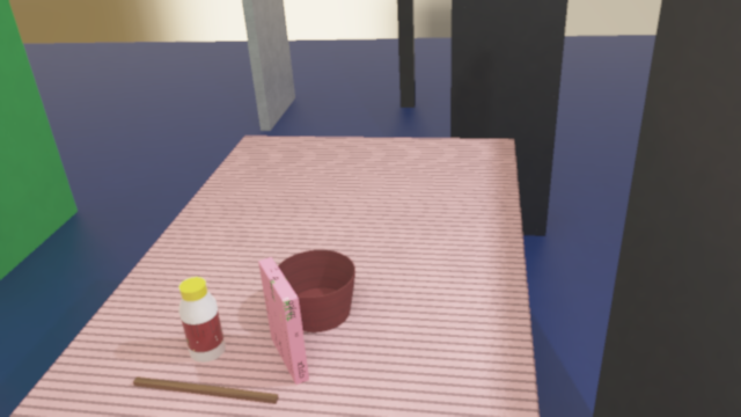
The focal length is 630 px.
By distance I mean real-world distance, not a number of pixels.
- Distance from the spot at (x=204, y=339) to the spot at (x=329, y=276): 189 millimetres
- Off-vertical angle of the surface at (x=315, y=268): 10 degrees
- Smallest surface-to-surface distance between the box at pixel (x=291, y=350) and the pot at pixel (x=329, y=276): 7 millimetres
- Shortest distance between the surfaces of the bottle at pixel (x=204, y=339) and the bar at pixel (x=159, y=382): 40 millimetres
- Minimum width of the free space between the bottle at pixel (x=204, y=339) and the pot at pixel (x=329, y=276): 73 millimetres
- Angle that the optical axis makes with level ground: 29 degrees
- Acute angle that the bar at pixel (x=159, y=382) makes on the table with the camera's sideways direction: 12 degrees
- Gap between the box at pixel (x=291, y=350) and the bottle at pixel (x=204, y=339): 56 millimetres
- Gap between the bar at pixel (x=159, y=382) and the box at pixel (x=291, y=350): 25 millimetres
